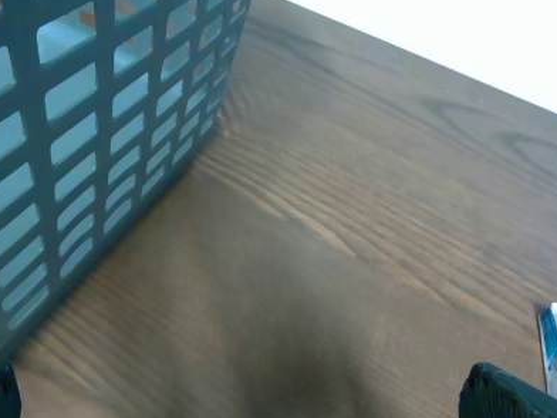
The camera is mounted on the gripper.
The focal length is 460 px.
Q: Horizontally speaking, is the basket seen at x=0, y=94 right of the tool tip? (Y/N)
A: N
Q: What's the approach distance from the fingertips to the basket (m)?
A: 0.064 metres forward.
Q: vertical distance from gripper axis to the basket (tool frame) (m)?
A: 0.048 metres up in the wrist view.
